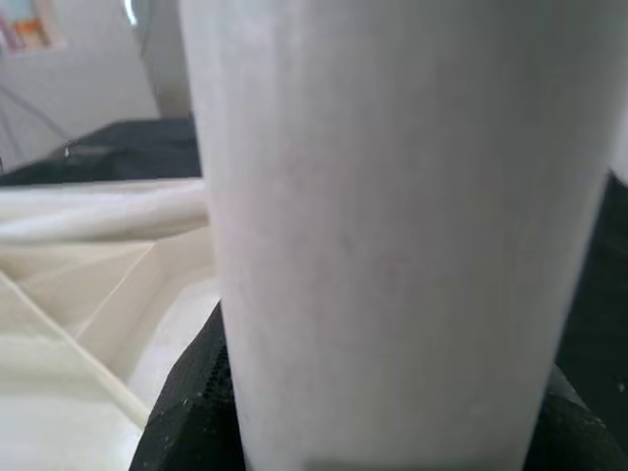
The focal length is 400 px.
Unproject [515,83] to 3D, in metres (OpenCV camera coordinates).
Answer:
(0.021, -0.015, 0.041)

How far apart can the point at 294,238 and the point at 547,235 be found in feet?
0.102

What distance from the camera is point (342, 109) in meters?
0.043

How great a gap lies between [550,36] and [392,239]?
0.026 meters

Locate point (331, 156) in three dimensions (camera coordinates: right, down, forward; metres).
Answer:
(0.002, -0.008, 0.045)

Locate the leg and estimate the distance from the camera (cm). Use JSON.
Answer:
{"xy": [392, 226], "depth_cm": 4.6}

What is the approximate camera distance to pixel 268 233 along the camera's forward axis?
0.051 m

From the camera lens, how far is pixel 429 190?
0.147ft

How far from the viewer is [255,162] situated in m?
0.049

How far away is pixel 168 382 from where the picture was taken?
0.209ft

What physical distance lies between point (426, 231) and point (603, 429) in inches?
1.78

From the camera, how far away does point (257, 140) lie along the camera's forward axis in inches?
1.89

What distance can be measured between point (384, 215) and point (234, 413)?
0.039 meters

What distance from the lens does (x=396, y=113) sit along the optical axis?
42 mm

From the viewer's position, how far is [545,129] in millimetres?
43
